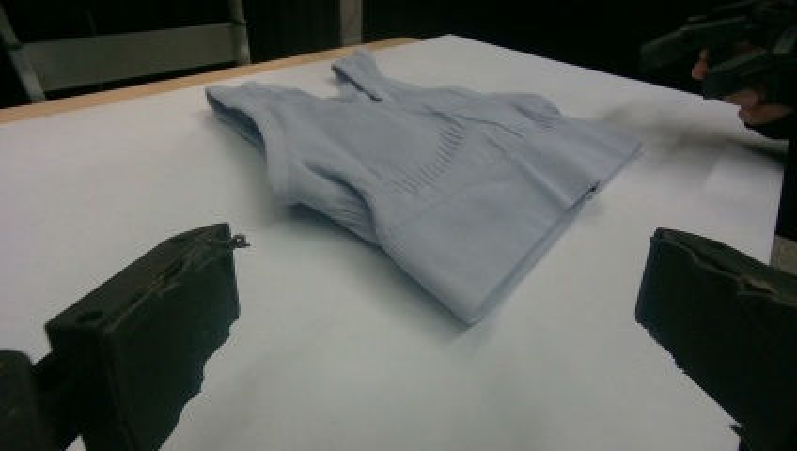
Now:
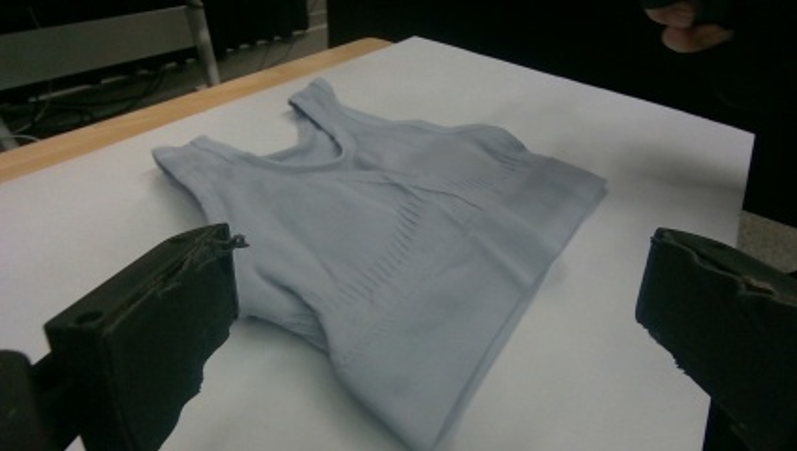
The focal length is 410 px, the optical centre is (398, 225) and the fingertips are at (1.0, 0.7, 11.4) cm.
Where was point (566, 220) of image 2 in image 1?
[604, 166]
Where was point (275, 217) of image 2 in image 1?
[322, 130]
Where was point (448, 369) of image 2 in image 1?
[490, 259]
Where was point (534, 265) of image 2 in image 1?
[575, 190]
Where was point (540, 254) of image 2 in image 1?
[581, 181]
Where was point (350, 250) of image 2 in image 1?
[395, 157]
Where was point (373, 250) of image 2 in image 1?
[416, 159]
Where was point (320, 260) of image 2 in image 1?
[365, 164]
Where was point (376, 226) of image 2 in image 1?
[420, 142]
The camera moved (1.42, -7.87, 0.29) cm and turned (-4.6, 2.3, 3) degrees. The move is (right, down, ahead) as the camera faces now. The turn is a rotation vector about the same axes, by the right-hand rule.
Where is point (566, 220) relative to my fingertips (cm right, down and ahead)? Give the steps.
In image 1: (604, 166)
Lens distortion: small
Without the rotation = (604, 166) rotated by (4.6, -2.3, -3) degrees = (583, 123)
Parallax in y = 123 - 220 = -97 px
Pixels from centre = 123 - 225 = -102 px
Depth = (focal length * move down - pixels from centre * move ahead) / parallax = (410 * (-7.87) - (-102) * 0.29) / (-97) = (-3226.7 - (-29.58)) / (-97) = -3197.12 / (-97) = 33.0 cm
Right of the camera = (x - centre x) * depth / focal length = (566 - 398) * 33.0 / 410 = 13.5 cm
Down from the camera = (y - centre y) * depth / focal length = (220 - 225) * 33.0 / 410 = -0.4 cm
Offset = (right, down, depth) - fingertips = (13.5, -0.4, 33.0) - (1.0, 0.7, 11.4) = (12.5, -1.1, 21.6) cm
Would the fingertips close on that exact spot? no
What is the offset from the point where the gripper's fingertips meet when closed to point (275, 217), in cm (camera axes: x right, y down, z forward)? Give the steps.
In image 1: (322, 130)
Lens distortion: small
Without the rotation = (322, 130) rotated by (4.6, -2.3, -3) degrees = (297, 98)
Parallax in y = 98 - 217 = -119 px
Pixels from centre = 98 - 225 = -127 px
Depth = (focal length * move down - pixels from centre * move ahead) / parallax = (410 * (-7.87) - (-127) * 0.29) / (-119) = (-3226.7 - (-36.83)) / (-119) = -3189.87 / (-119) = 26.8 cm
Right of the camera = (x - centre x) * depth / focal length = (275 - 398) * 26.8 / 410 = -8.0 cm
Down from the camera = (y - centre y) * depth / focal length = (217 - 225) * 26.8 / 410 = -0.5 cm
Offset = (right, down, depth) - fingertips = (-8.0, -0.5, 26.8) - (1.0, 0.7, 11.4) = (-9.0, -1.2, 15.4) cm
Would the fingertips close on that exact spot? no
